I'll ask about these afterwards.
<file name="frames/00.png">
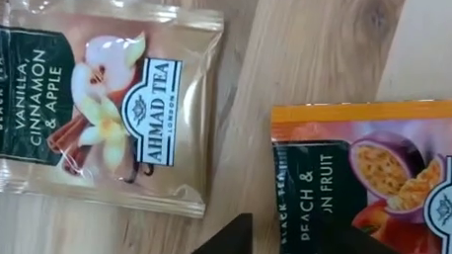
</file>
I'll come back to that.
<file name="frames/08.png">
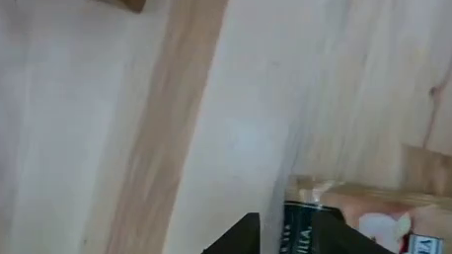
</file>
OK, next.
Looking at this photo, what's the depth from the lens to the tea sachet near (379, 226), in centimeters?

Estimated at 13 centimetres.

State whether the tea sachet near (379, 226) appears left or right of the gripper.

The tea sachet near (379, 226)? right.

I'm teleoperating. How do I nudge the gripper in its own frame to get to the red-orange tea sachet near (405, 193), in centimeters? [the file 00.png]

4 centimetres right, 1 centimetre up and 0 centimetres back from the fingertips.

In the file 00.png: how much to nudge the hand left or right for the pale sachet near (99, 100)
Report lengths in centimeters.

My estimate is 6 centimetres left.

